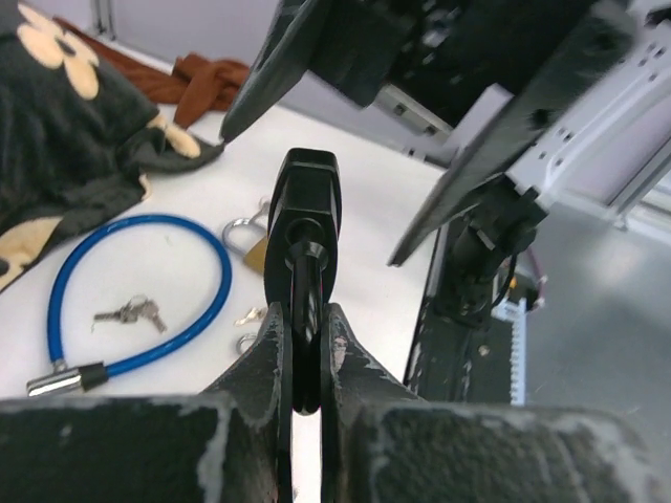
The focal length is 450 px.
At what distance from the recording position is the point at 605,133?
453mm

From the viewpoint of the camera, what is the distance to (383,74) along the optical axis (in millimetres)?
225

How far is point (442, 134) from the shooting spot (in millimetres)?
239

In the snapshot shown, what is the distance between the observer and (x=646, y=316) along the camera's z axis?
0.643 meters

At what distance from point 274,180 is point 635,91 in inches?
16.83

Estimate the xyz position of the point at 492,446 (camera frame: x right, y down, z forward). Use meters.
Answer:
(0.011, 0.014, 0.033)

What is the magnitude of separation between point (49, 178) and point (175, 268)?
0.549ft

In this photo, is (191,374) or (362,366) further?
(191,374)

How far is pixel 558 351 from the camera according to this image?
0.558 meters

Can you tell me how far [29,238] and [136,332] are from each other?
0.155m

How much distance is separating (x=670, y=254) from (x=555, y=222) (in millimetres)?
205

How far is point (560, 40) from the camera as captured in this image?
185 mm

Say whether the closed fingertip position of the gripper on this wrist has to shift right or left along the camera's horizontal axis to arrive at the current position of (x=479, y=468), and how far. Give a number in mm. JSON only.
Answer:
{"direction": "right", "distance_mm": 19}

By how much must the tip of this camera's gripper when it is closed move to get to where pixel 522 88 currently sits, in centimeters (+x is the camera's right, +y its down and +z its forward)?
(8.3, -8.4, 3.5)

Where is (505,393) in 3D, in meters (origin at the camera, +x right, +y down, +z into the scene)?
(0.183, 0.154, 0.495)

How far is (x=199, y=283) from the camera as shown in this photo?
0.495m

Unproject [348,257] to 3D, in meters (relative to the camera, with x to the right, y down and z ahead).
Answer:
(0.016, 0.007, 0.579)

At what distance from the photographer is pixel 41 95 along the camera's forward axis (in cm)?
43.9

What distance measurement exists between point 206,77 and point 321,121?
0.211m

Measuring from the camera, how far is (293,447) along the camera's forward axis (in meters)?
0.066

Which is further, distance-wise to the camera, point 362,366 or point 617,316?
point 617,316

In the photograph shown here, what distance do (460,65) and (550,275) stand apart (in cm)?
52.1

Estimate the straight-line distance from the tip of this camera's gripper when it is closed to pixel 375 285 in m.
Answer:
0.415

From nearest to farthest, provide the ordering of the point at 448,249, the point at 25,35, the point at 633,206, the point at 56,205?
1. the point at 25,35
2. the point at 56,205
3. the point at 448,249
4. the point at 633,206

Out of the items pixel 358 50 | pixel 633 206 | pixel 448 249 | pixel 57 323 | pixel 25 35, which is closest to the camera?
pixel 358 50

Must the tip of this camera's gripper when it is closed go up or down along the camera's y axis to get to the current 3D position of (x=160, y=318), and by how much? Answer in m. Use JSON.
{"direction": "down", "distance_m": 0.049}

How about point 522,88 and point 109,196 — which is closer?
point 522,88
